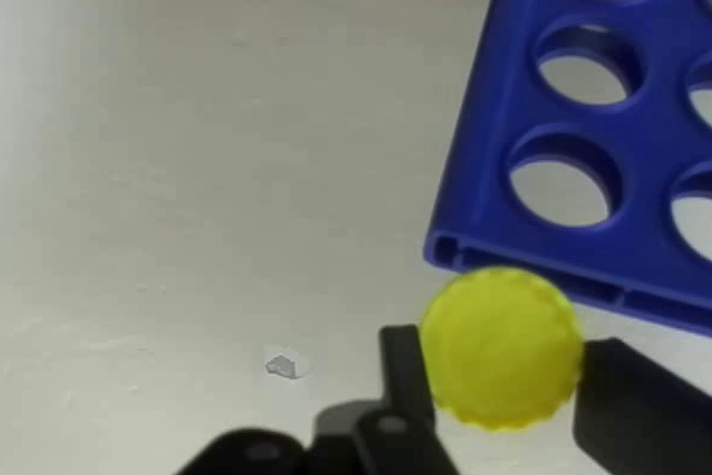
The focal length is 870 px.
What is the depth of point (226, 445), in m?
0.119
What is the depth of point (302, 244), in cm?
38.4
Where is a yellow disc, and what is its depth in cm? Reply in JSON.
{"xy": [503, 341], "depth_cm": 16.5}
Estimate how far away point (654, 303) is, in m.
0.184
